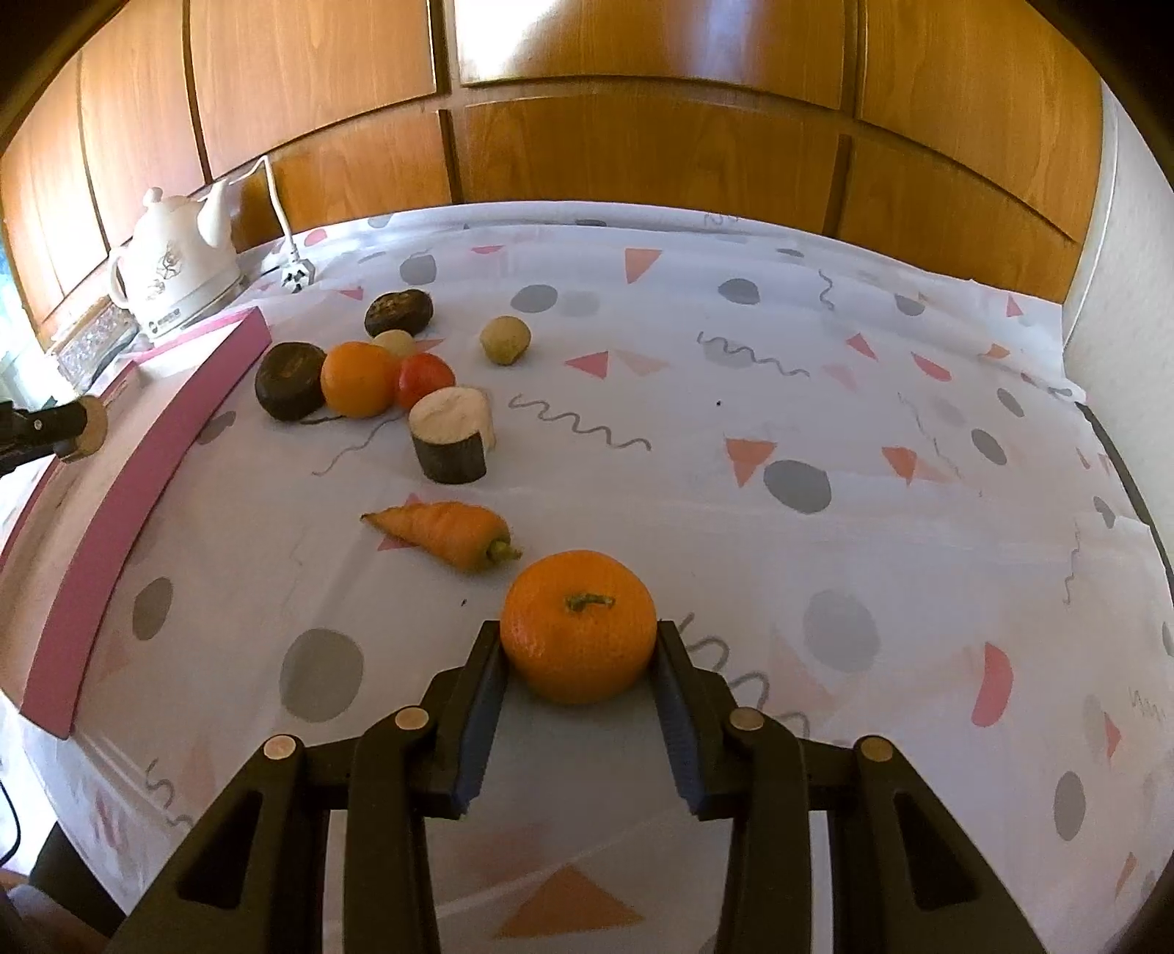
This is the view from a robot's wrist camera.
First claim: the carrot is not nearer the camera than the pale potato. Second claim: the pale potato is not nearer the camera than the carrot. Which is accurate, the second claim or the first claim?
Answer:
the second claim
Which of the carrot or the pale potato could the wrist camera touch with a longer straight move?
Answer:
the pale potato
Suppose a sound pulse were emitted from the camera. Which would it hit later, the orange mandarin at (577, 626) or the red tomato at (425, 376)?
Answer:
the red tomato
